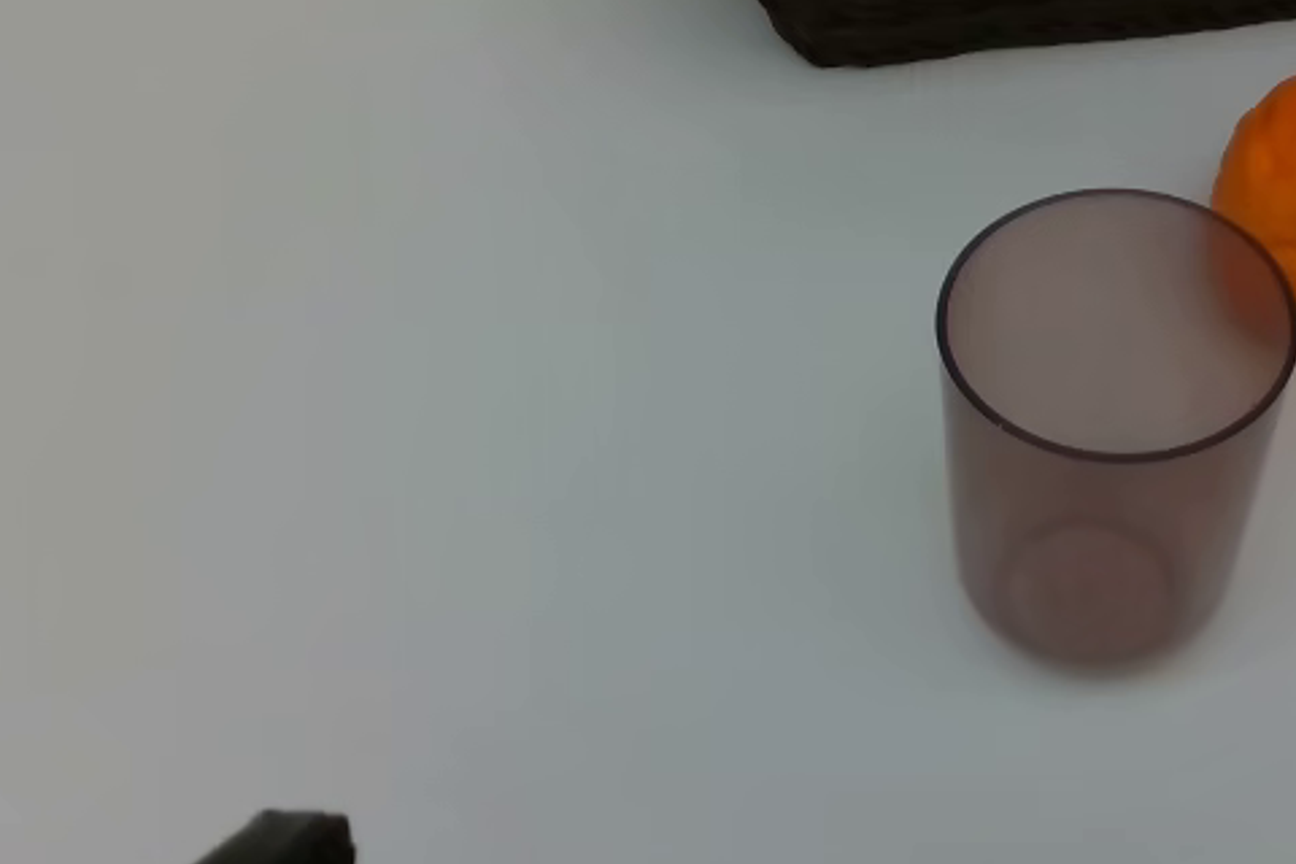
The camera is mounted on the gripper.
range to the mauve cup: 37.7 centimeters.
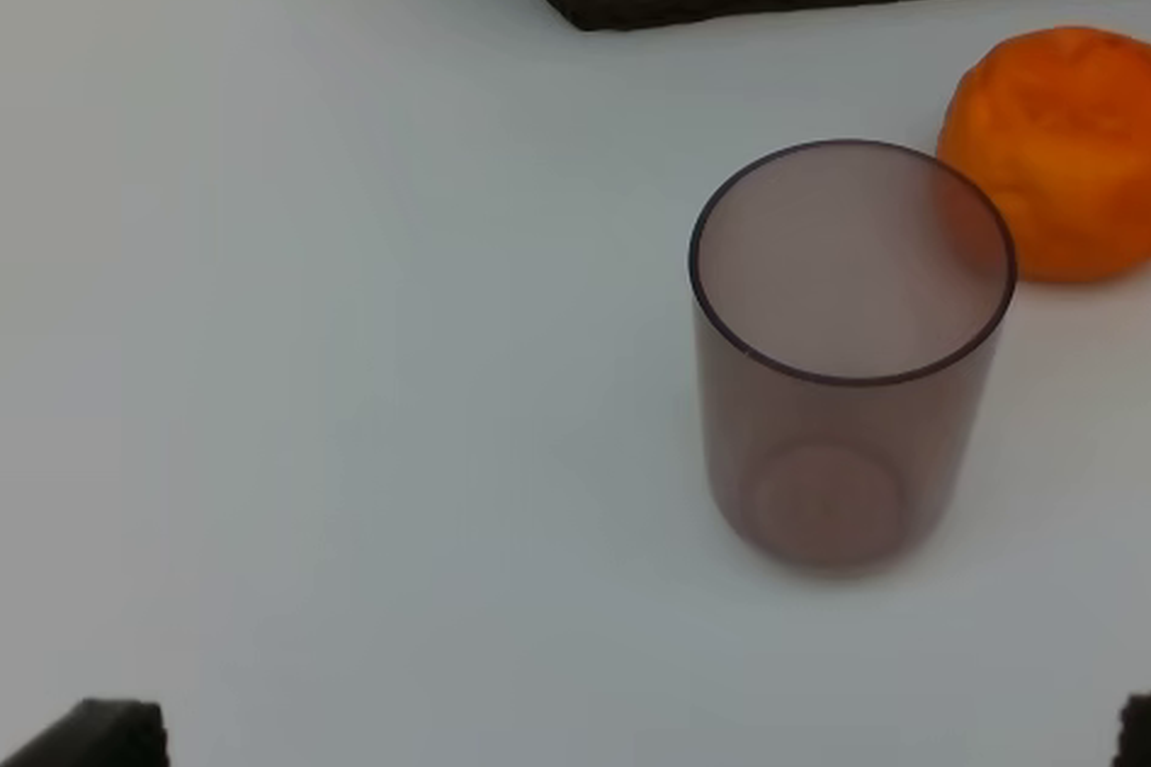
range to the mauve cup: 37.7 centimeters.
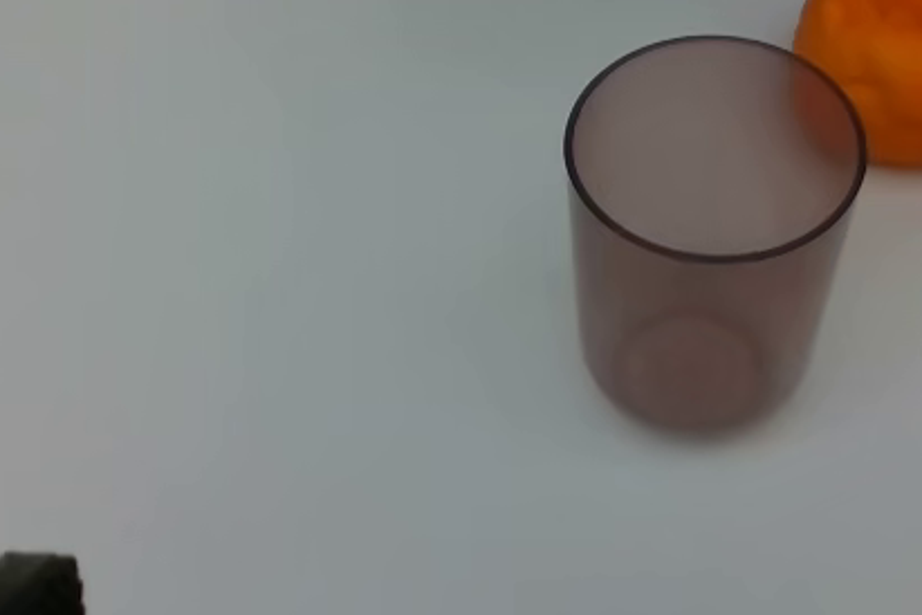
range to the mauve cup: 37.6 centimeters.
